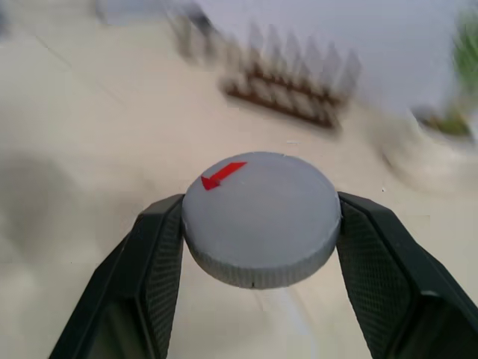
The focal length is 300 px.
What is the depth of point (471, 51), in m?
0.31
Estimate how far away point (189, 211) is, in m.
0.09
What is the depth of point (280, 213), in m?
0.09
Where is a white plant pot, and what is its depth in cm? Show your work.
Location: (434, 161)
Edges: (419, 185), (442, 135)
Size in pixels = √((442 − 419)² + (185 − 135)²) = 55 px
Real size ≈ 7.6 cm
Depth = focal length × real size / size in pixels = 300 × 7.6 / 55 = 41.5 cm
